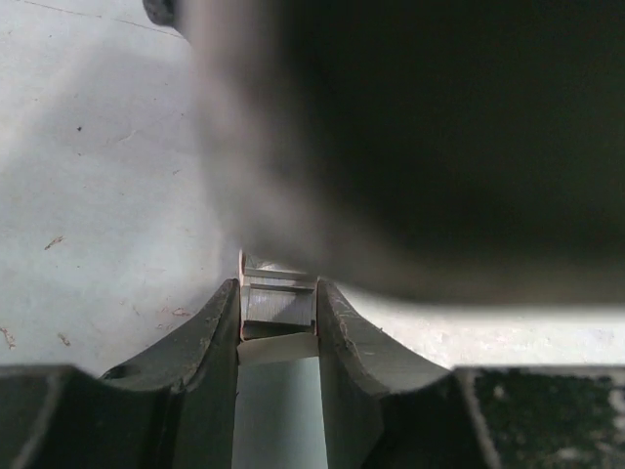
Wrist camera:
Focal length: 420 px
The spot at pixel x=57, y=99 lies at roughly 18 centimetres from the camera.
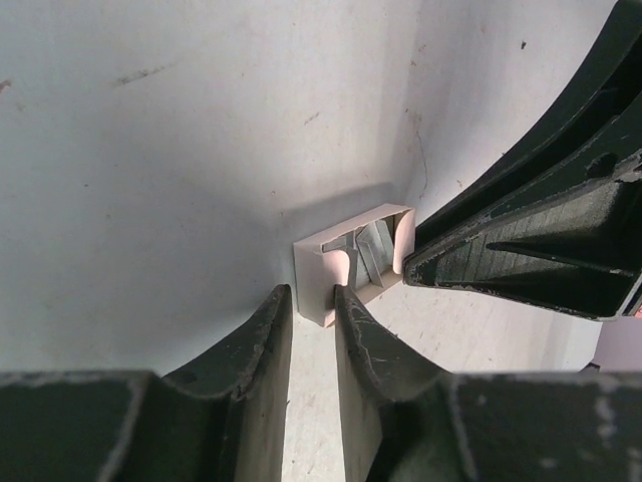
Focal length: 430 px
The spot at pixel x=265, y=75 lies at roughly 13 centimetres from the camera.
